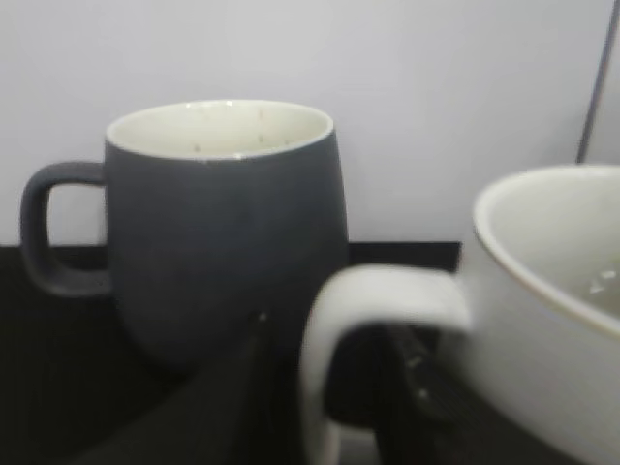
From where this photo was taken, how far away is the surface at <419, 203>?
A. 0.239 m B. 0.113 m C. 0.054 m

A.

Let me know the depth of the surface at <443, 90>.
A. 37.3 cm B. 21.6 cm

B.

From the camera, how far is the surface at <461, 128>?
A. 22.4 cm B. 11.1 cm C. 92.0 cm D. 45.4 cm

A.

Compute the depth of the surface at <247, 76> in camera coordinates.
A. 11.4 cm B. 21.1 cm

B.

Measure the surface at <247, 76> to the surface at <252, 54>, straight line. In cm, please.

0.9 cm.

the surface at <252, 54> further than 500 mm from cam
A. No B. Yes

A.

